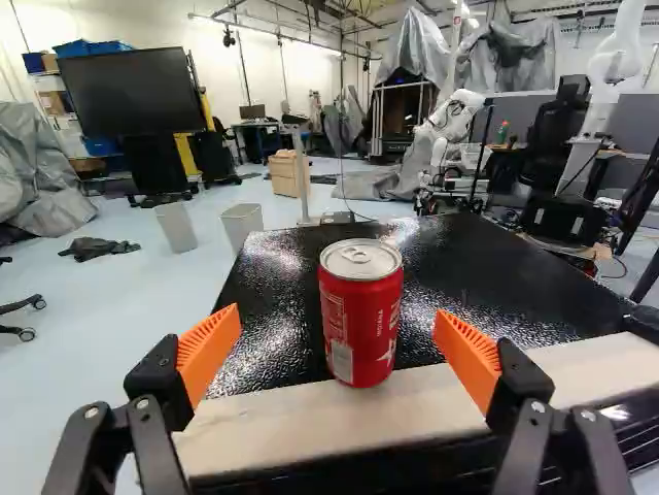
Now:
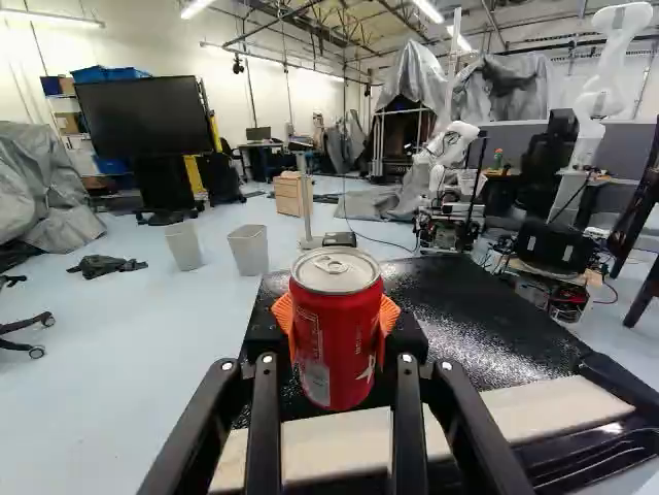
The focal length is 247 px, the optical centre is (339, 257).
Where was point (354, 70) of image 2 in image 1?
[352, 43]
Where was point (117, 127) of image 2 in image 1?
[103, 104]
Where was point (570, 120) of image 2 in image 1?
[581, 87]
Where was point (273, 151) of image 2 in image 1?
[268, 130]
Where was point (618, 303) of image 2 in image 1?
[626, 278]
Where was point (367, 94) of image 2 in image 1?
[365, 69]
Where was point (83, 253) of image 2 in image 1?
[75, 236]
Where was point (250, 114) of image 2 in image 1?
[243, 91]
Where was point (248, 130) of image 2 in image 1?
[242, 108]
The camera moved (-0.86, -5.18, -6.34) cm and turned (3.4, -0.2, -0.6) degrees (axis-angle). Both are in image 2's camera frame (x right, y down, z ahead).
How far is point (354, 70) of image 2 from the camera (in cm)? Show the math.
Same point in image 1: (352, 43)
Lens distortion: small
Without the rotation = (352, 43) rotated by (-3.4, 0.2, 0.6) degrees = (354, 68)
Disparity in y = 68 − 70 = -2 px, too small to triangulate
Depth by eye ≈ 754.6 cm
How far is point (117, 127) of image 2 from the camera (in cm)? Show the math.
Same point in image 1: (103, 104)
Lens distortion: too large to triangulate
Depth by eye ≈ 307.8 cm
